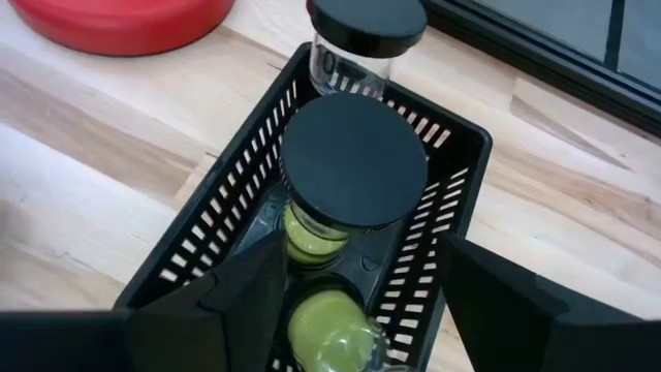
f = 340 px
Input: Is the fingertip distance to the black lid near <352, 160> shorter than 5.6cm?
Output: Yes
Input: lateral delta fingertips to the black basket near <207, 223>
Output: Left: 6.5cm
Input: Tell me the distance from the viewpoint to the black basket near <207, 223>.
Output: 14.7cm
